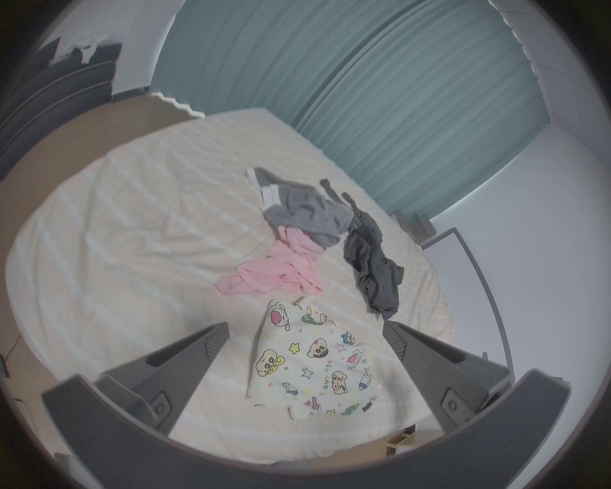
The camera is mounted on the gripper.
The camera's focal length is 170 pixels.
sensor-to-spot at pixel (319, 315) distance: 37.3 centimeters.
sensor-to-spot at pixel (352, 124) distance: 113.9 centimeters.
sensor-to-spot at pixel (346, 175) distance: 116.7 centimeters.
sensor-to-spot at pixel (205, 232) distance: 30.9 centimeters.
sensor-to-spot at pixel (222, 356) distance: 21.7 centimeters.
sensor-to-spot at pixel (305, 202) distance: 43.5 centimeters.
